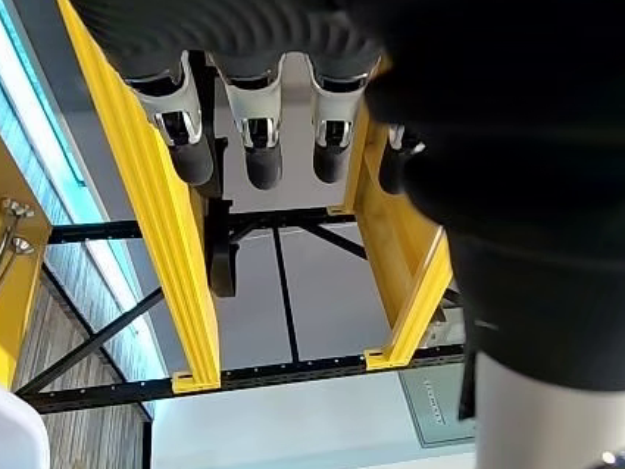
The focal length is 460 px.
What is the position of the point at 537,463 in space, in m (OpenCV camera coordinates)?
(0.033, 0.034, 0.066)

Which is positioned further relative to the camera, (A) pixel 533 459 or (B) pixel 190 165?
(B) pixel 190 165

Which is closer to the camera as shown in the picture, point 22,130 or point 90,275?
point 22,130

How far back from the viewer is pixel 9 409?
300 mm

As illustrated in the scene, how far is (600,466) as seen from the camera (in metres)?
0.063

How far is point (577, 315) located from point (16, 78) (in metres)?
1.473

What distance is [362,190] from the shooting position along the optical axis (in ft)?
3.611

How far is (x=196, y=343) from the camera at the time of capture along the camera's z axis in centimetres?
70.8

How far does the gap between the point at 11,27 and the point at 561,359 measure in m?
1.446

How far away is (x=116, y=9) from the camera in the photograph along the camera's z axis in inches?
3.52

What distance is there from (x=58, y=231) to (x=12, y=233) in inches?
9.23

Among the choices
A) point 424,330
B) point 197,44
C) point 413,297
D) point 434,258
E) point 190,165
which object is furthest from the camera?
point 424,330

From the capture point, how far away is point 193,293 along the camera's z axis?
609mm

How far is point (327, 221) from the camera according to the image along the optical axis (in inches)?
46.75

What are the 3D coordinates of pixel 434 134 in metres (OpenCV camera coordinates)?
(0.016, -0.013, 0.064)

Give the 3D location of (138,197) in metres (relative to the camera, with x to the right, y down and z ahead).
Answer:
(-0.178, -0.037, 0.470)

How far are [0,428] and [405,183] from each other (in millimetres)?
367

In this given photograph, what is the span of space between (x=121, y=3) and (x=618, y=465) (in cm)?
10.9

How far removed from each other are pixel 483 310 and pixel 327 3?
4.9cm

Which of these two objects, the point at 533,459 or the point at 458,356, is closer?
the point at 533,459

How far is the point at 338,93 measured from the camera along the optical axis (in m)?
0.148

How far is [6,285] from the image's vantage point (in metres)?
0.788

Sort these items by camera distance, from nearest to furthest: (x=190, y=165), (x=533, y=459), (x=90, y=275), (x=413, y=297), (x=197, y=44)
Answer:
(x=533, y=459), (x=197, y=44), (x=190, y=165), (x=413, y=297), (x=90, y=275)
